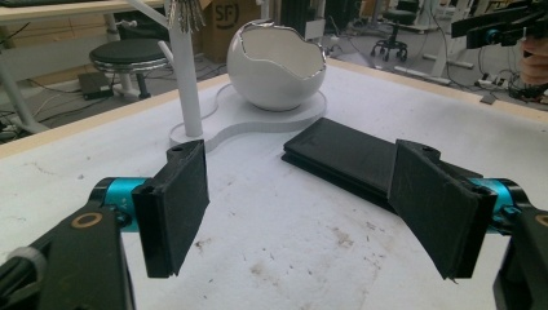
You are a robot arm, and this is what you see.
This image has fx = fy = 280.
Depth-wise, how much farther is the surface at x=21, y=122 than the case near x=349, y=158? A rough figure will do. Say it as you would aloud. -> Forty-six inches.
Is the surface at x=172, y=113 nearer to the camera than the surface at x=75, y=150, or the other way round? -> The surface at x=75, y=150.
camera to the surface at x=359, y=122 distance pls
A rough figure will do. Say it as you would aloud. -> Sixteen inches.
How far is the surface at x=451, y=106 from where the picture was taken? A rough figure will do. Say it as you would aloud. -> Eighteen inches.
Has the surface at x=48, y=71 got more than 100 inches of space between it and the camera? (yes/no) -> No.
